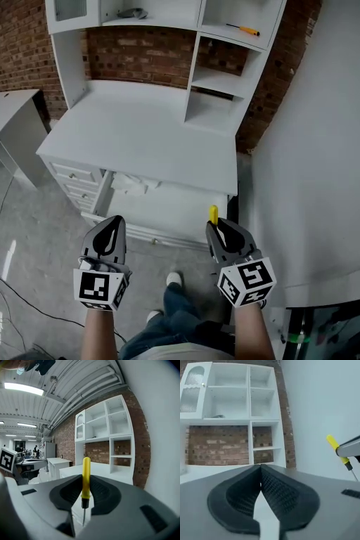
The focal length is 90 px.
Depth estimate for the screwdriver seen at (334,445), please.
213 millimetres

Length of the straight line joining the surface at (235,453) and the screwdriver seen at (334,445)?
974 millimetres

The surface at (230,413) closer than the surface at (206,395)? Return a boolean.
False

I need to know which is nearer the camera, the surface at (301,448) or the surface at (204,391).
The surface at (204,391)

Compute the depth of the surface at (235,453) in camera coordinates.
1020 millimetres

